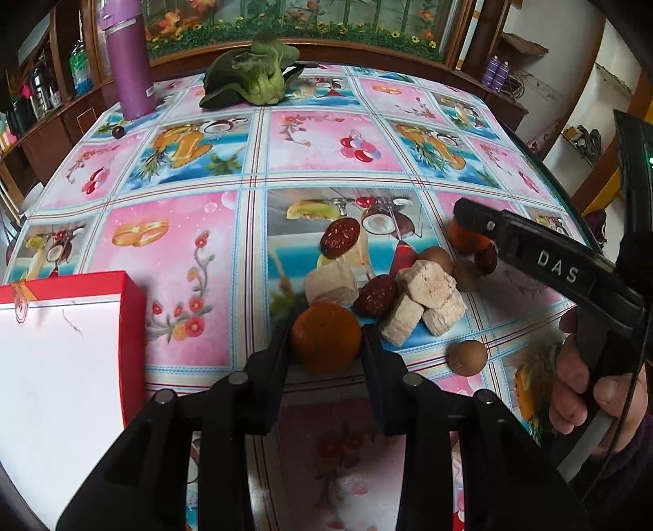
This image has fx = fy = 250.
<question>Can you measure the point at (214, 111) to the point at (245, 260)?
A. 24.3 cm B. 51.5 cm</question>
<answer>A</answer>
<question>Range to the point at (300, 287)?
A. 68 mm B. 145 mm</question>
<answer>B</answer>
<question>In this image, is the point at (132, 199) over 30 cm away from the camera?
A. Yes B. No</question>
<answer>B</answer>
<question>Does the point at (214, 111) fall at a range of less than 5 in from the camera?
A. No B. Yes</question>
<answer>A</answer>
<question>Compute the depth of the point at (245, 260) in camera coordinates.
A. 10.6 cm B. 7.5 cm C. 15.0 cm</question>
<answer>C</answer>
